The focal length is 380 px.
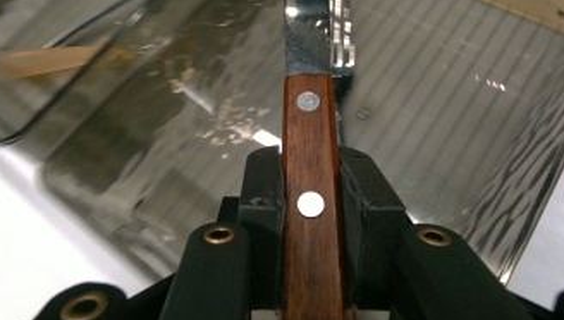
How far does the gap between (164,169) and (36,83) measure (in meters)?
0.117

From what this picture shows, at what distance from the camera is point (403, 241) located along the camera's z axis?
0.070 metres

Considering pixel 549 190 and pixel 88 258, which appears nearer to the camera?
pixel 549 190

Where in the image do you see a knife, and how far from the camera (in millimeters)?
(312, 167), 91 millimeters

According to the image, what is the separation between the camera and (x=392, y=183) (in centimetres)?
20.4

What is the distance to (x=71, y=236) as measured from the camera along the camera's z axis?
20.9 cm

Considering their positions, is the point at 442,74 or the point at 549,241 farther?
the point at 442,74

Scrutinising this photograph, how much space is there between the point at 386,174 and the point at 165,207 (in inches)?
4.87

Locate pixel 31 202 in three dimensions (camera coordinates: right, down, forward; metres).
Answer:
(-0.151, 0.025, 0.219)

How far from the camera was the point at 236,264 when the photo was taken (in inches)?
2.42

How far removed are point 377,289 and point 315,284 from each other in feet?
0.040

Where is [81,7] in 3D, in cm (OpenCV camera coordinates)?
(-15.1, -11.5, 27.1)

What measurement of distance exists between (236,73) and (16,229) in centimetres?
16.1

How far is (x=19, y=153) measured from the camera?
23.2 cm

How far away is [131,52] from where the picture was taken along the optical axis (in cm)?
17.3

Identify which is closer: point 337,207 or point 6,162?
point 337,207

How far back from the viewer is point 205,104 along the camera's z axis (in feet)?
0.755

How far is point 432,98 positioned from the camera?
22.0 centimetres
